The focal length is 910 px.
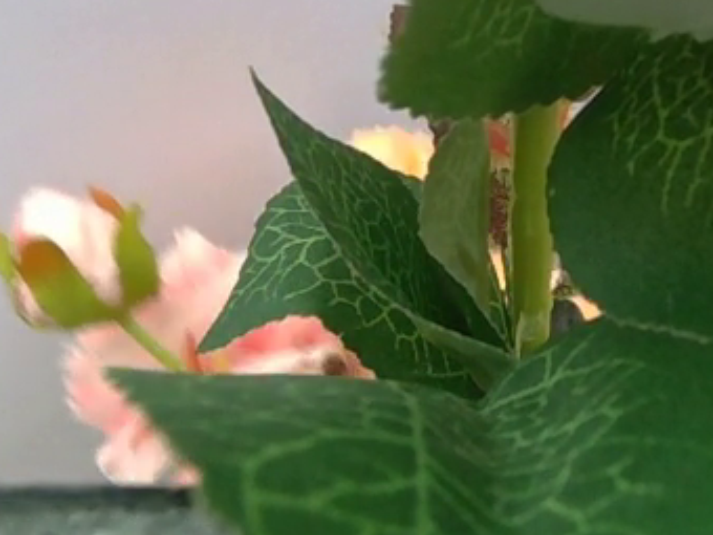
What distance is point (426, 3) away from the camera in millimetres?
75

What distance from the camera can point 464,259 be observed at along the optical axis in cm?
11.6

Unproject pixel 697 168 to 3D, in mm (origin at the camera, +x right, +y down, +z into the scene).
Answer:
(30, -9, 75)

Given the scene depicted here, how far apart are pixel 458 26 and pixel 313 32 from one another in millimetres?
267

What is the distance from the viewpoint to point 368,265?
11.6cm

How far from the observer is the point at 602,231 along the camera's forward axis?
8.6 centimetres

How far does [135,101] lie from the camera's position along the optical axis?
303mm

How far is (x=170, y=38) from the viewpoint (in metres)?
0.305

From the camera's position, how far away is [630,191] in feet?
0.271

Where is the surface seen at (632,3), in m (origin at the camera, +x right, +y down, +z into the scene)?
(0.022, -0.021, 0.069)

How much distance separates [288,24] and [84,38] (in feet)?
0.233

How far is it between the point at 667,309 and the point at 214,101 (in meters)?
0.258

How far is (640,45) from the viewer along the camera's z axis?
81 mm

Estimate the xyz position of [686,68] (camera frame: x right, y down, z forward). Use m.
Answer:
(0.029, -0.018, 0.076)

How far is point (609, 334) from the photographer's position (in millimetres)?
82
